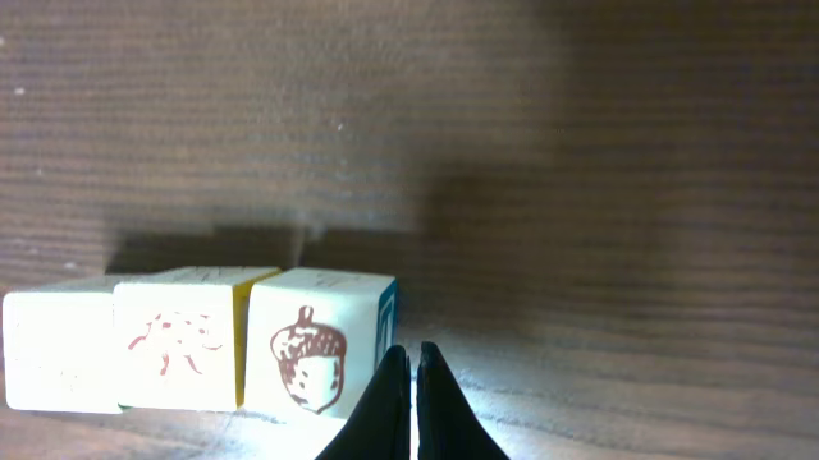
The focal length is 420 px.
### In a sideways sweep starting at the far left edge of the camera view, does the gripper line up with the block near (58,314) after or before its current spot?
Before.

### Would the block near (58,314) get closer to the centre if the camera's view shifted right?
No.

